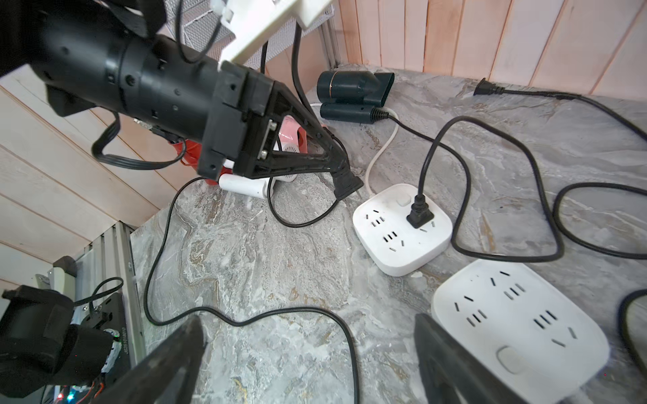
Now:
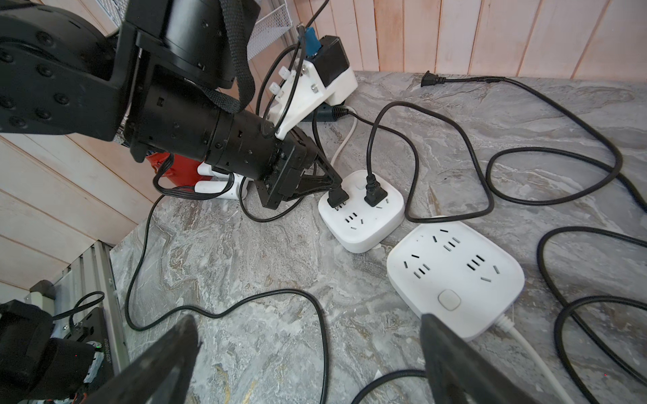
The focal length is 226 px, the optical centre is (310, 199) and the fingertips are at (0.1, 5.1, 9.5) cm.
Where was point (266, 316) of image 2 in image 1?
[290, 334]
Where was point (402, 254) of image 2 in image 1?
[452, 293]
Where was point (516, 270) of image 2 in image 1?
[598, 337]
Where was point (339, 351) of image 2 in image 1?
[370, 390]
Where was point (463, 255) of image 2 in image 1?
[529, 307]
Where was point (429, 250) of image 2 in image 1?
[485, 294]
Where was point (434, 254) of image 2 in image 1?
[493, 299]
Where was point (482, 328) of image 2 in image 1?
[552, 401]
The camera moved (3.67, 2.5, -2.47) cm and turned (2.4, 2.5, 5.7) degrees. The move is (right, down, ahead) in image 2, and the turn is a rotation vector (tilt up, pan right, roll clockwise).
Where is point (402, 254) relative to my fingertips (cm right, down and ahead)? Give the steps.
In image 1: (452, 293)
Lens distortion: small
Corrected for the turn = (452, 293) rotated by (-2.4, -2.5, -5.7) degrees = (450, 288)
Disparity in x = 450 - 402 = 48 px
Pixels from centre = 450 - 310 = 140 px
Depth = (focal length * move right - pixels from centre * move ahead) / disparity = (226 * 3.67 - 140 * (-2.47)) / 48 = (829.42 - (-345.8)) / 48 = 1175.22 / 48 = 24.5 cm
Right of the camera ~ 10.0 cm
Down from the camera ~ 5.6 cm
From the fingertips = (right, down, depth) - fingertips = (10.0, 5.6, 24.5) - (0.1, 5.1, 9.5) = (9.9, 0.5, 15.0) cm
Would the fingertips close on that exact spot? no
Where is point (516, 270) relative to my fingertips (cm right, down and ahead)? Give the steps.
In image 1: (598, 337)
Lens distortion: small
Corrected for the turn = (598, 337) rotated by (-2.4, -2.5, -5.7) degrees = (592, 314)
Disparity in x = 592 - 516 = 76 px
Pixels from centre = 592 - 310 = 282 px
Depth = (focal length * move right - pixels from centre * move ahead) / disparity = (226 * 3.67 - 282 * (-2.47)) / 76 = (829.42 - (-696.54)) / 76 = 1525.96 / 76 = 20.1 cm
Right of the camera ~ 18.4 cm
Down from the camera ~ 5.9 cm
From the fingertips = (right, down, depth) - fingertips = (18.4, 5.9, 20.1) - (0.1, 5.1, 9.5) = (18.3, 0.8, 10.6) cm
Would the fingertips close on that exact spot? no
